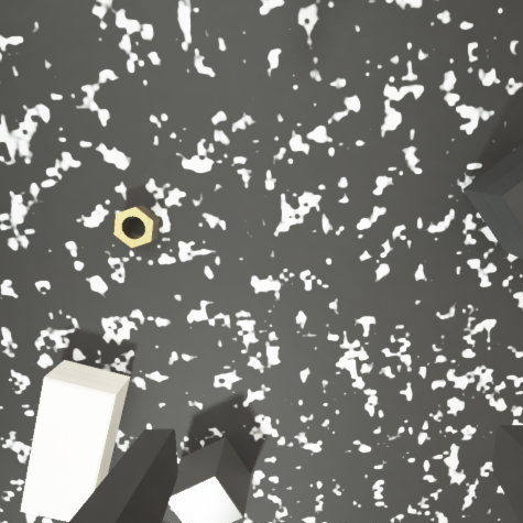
> Checking alignment with the block @ (73, 438): does the arm go left or right?
1. left
2. right
1. left
> 38 mm forward along the gripper axis — would that still leave it short of the cube @ (210, 487)?
1. No
2. Yes
2. Yes
> does the gripper's pointing line pass within 40 mm of the spot at pixel (134, 220)
1. Yes
2. No
2. No
> How long is a straight line from the fingertips to the nut?
1. 134 mm
2. 65 mm
3. 32 mm
1. 134 mm
> Before grasping the cube @ (210, 487), should you move the gripper right?
1. No
2. Yes
1. No
